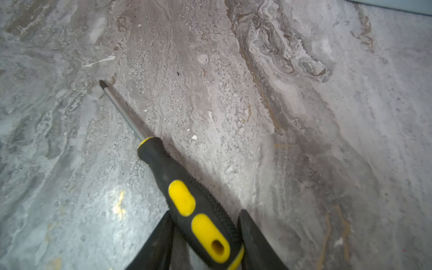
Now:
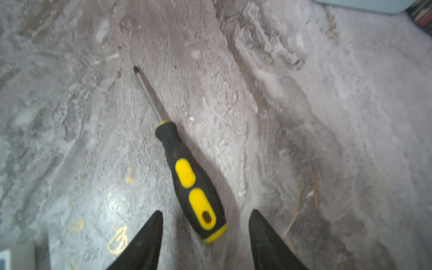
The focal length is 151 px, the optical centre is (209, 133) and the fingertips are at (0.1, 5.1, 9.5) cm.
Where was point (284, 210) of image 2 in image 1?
[305, 262]
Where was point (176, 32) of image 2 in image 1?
[180, 32]
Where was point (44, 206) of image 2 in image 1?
[17, 238]
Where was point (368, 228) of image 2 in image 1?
out of view
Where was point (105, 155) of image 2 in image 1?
[91, 178]
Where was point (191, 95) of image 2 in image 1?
[195, 109]
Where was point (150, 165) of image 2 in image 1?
[143, 193]
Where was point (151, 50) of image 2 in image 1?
[151, 53]
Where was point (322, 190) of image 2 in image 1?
[353, 238]
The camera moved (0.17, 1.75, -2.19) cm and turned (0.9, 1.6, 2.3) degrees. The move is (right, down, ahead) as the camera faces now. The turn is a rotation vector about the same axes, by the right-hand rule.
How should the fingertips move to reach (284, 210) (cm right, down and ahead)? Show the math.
Match in image 1: (305, 262)
Lens distortion: small
Without the rotation = (305, 262) rotated by (-0.9, -1.6, -2.3) degrees = (305, 260)
Shift in y = 260 - 210 = 50 px
Pixels from centre = 260 - 133 = 127 px
Depth = (focal length · move down - pixels from centre · move ahead) / shift = (151 · 1.75 - 127 · (-2.19)) / 50 = (264.25 - (-278.13)) / 50 = 542.38 / 50 = 10.8 cm
Right of the camera ≈ 5.4 cm
Down from the camera ≈ 5.1 cm
Offset = (right, down, depth) - fingertips = (5.4, 5.1, 10.8) - (0.1, 5.1, 9.5) = (5.3, 0.0, 1.3) cm
Between the fingers? no
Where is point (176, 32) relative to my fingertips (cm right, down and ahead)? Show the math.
Match in image 1: (180, 32)
Lens distortion: small
Without the rotation = (180, 32) rotated by (-0.9, -1.6, -2.3) degrees = (172, 36)
Shift in x = 172 - 176 = -4 px, too small to triangulate
Estimated depth ≈ 17.1 cm
Right of the camera ≈ -3.7 cm
Down from the camera ≈ -10.7 cm
Offset = (right, down, depth) - fingertips = (-3.7, -10.7, 17.1) - (0.1, 5.1, 9.5) = (-3.8, -15.8, 7.6) cm
Between the fingers? no
